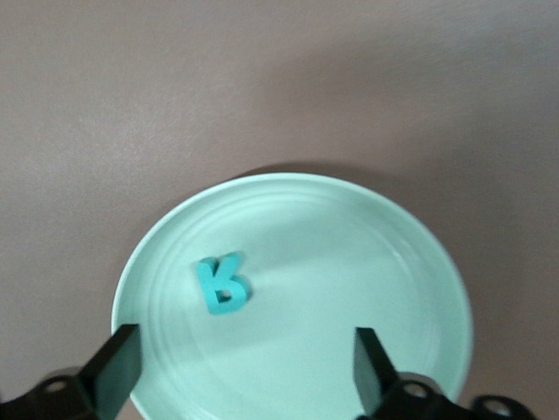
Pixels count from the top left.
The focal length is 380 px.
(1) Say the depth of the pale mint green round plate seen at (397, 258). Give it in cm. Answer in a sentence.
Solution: The camera is separated from the pale mint green round plate seen at (397, 258) by 21.7cm.
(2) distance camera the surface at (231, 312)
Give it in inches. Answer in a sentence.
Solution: The distance between the lens and the surface at (231, 312) is 9.0in.
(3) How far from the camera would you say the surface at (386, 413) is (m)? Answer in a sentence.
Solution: The surface at (386, 413) is at a depth of 0.096m.
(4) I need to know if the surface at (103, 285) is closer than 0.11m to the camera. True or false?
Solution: False
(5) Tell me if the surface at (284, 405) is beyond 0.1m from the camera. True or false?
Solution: True
